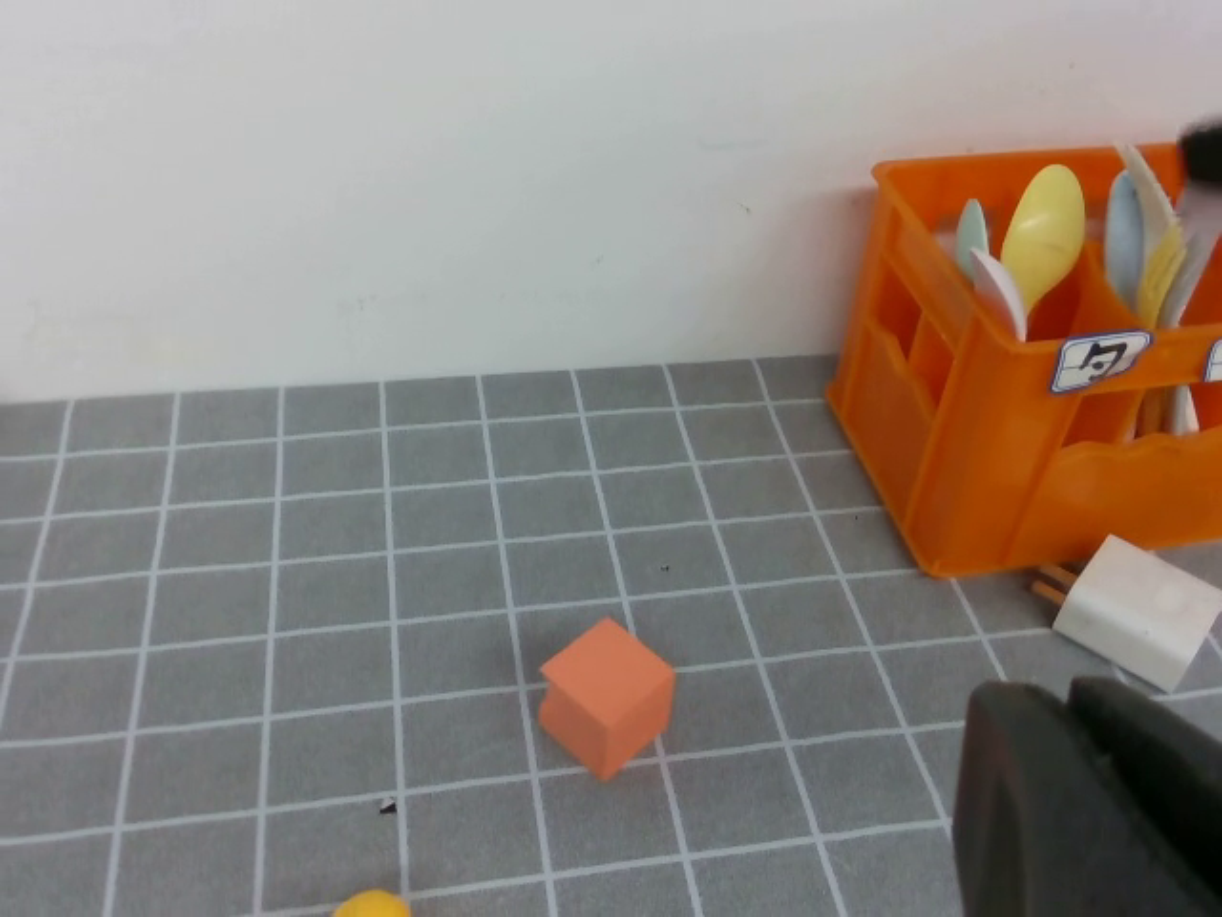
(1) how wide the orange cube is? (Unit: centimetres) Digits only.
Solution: 5.0
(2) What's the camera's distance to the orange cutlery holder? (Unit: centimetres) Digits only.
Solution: 47.8
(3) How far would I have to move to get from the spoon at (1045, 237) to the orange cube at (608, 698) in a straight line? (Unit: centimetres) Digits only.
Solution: 26.5
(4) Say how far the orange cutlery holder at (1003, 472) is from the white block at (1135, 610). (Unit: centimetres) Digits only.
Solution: 8.1
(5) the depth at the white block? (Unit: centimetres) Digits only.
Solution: 48.5
